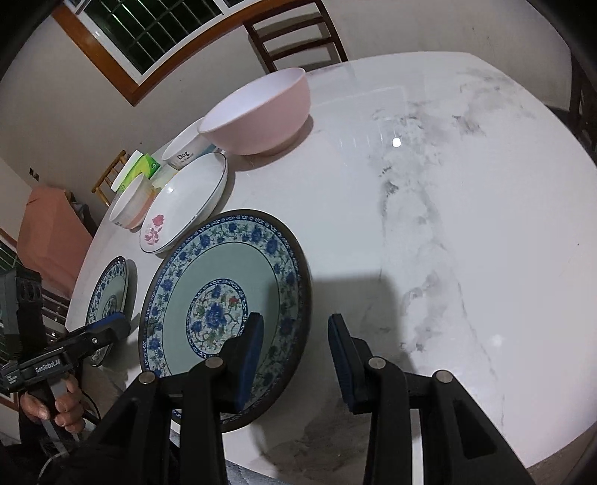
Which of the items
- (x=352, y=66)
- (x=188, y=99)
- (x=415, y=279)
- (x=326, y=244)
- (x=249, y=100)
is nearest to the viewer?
(x=415, y=279)

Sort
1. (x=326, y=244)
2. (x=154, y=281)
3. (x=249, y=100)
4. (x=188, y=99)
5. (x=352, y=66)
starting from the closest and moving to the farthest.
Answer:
(x=326, y=244), (x=154, y=281), (x=249, y=100), (x=352, y=66), (x=188, y=99)

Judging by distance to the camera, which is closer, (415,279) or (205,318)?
(415,279)

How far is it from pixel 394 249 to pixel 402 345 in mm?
68

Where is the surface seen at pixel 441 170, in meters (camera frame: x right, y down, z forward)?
(0.131, -0.078, 0.163)

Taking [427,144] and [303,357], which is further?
[427,144]

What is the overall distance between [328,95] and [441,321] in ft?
1.224

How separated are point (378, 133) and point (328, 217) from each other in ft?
0.416

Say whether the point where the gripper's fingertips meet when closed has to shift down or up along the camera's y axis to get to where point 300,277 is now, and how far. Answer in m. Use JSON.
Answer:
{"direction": "up", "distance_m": 0.024}

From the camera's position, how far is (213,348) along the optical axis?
17.0 cm

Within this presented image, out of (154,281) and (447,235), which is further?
(154,281)

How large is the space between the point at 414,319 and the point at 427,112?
0.818ft

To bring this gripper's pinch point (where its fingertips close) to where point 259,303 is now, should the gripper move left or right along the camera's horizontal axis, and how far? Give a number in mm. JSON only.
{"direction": "left", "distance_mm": 28}

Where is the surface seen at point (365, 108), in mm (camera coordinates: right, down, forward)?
(96, -203, 254)

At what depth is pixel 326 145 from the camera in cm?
24.2

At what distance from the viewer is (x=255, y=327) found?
0.332 feet

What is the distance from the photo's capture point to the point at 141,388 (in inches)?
2.14

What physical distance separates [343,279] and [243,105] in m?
0.294

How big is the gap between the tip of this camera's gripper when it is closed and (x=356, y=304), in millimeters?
44

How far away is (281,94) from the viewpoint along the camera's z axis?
18.2cm

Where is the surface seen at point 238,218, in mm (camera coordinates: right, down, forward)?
(-53, -37, 208)

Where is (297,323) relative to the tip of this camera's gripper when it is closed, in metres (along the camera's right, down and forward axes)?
(0.000, 0.004, 0.007)

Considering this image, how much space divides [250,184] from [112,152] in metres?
1.762

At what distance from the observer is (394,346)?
4.87 inches

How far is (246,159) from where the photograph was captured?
0.303 m

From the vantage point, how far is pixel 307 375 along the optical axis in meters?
0.137

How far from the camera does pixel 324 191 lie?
0.208m
